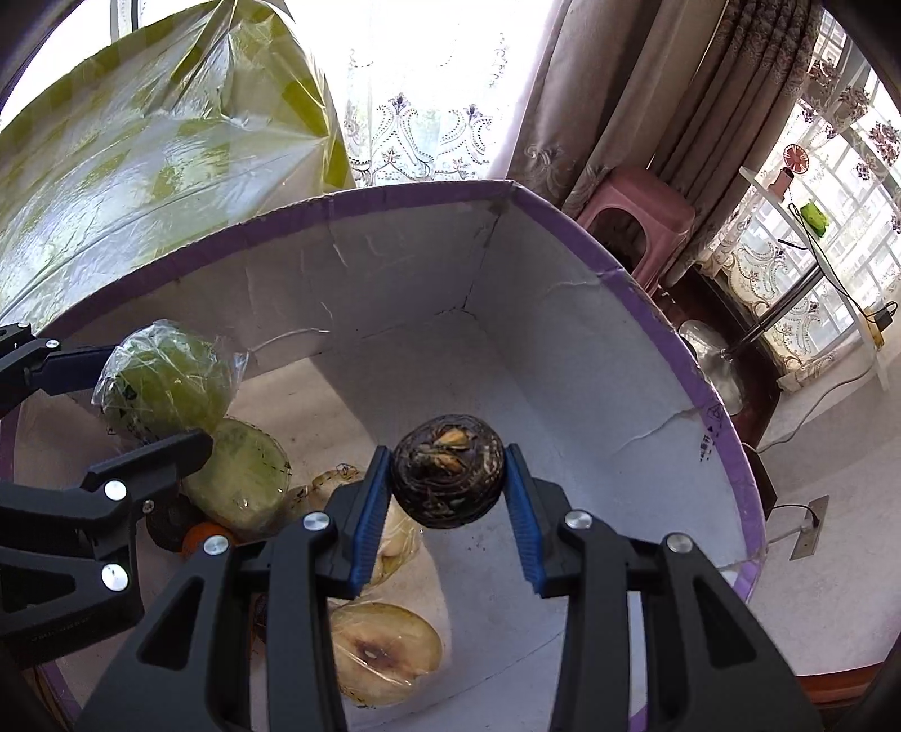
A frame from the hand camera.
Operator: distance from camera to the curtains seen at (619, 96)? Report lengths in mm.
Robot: 562 mm from the camera.
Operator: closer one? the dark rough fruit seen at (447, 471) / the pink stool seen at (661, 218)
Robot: Looks like the dark rough fruit.
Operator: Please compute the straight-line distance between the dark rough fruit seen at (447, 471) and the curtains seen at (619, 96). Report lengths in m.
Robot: Straight line: 0.929 m.
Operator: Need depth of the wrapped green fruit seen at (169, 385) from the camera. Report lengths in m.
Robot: 0.090 m from the camera.
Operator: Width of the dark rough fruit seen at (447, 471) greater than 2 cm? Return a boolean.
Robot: True
